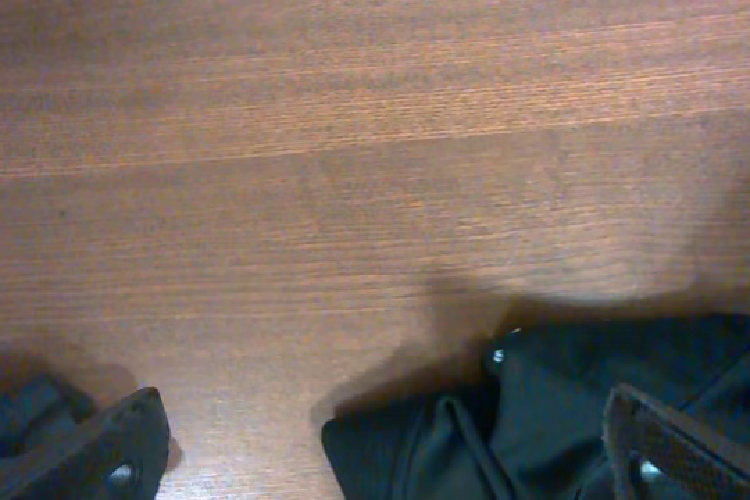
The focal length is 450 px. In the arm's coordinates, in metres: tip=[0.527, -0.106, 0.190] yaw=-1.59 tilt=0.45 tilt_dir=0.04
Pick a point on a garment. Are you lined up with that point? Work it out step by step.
Garment: pixel (493, 439)
Going straight down, the gripper lands at: (395, 301)
Error right in the image: about 0.058 m
Error up in the image: about -0.076 m
Image right, in the arm's axes = (cos(yaw), sin(yaw)) = (cos(-1.59), sin(-1.59)) = (-0.019, -1.000)
Image up, in the arm's axes = (-sin(yaw), cos(yaw)) = (1.000, -0.019)
Move = error right * image right + error up * image up = 0.058 * (-0.019, -1.000) + (-0.076) * (1.000, -0.019) = (-0.077, -0.057) m
Target = tip + move = (0.527, -0.106) + (-0.077, -0.057) = (0.450, -0.163) m
Length of the move = sqrt((-0.077)^2 + (-0.057)^2) = 0.096 m
Lined up (within 0.02 m)? 0.096 >= 0.02, so no
